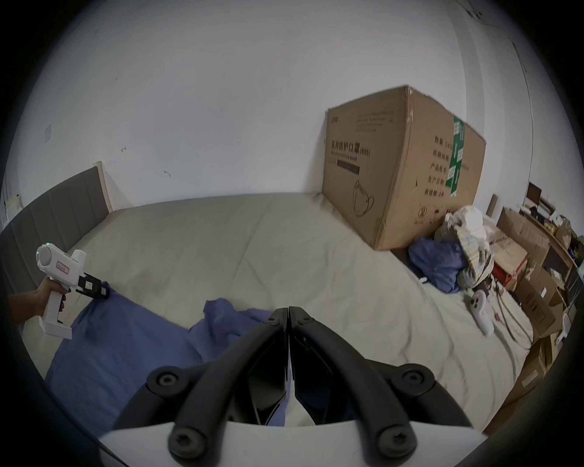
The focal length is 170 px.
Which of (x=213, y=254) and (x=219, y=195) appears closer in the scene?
(x=213, y=254)

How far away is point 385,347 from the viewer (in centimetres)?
23.8

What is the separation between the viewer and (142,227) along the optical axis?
0.577 metres

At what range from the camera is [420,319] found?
0.278 m

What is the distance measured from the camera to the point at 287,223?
0.639m

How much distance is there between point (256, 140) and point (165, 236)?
65.1cm

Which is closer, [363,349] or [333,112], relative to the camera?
[363,349]

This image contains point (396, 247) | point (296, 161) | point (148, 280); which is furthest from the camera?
point (296, 161)

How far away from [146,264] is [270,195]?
0.694 meters

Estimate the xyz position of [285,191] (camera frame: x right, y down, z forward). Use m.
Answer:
(-0.042, -0.255, 1.002)

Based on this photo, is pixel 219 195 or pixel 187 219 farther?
pixel 219 195

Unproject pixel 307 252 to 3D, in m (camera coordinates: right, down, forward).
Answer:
(0.043, 0.052, 0.483)

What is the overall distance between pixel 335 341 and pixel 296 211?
0.688m

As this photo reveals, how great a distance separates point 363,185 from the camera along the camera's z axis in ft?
1.826

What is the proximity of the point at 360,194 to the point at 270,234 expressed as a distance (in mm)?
350

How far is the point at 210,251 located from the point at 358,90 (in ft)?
3.655

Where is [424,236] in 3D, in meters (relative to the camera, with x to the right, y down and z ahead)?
(0.472, 0.008, 0.503)

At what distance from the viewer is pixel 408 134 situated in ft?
1.066

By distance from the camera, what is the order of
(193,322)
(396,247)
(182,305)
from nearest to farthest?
(193,322) < (182,305) < (396,247)

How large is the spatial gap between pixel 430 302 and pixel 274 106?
1.035 m

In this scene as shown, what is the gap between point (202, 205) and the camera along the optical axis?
0.779 meters

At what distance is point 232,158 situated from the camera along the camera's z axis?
0.853 meters

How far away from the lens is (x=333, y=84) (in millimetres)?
704
